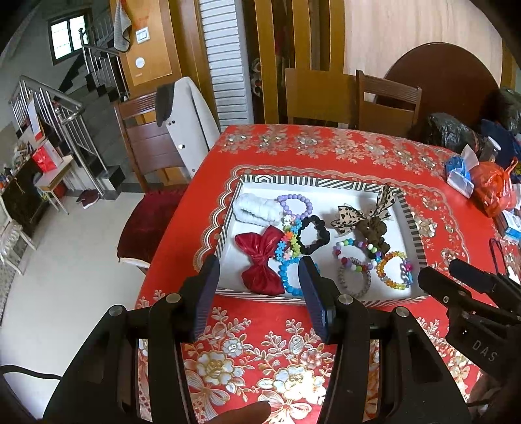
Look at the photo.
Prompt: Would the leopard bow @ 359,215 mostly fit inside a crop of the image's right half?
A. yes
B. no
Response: A.

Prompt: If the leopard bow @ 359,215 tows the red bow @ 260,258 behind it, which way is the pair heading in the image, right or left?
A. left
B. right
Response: B.

